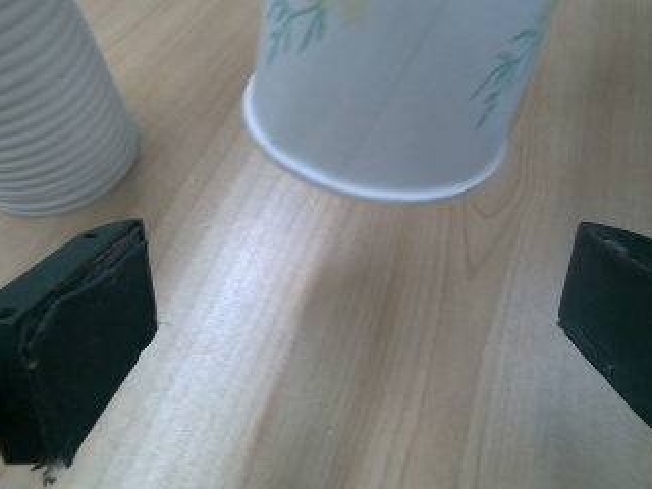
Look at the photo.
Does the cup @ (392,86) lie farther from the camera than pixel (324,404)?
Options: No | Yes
No
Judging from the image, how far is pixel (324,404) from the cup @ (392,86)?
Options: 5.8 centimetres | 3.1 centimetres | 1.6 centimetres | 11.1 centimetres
11.1 centimetres
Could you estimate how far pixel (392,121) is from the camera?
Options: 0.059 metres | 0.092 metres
0.092 metres
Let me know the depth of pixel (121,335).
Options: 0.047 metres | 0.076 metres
0.076 metres
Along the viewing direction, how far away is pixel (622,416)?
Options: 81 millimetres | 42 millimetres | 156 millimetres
156 millimetres
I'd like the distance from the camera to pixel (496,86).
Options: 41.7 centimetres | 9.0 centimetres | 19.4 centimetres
9.0 centimetres
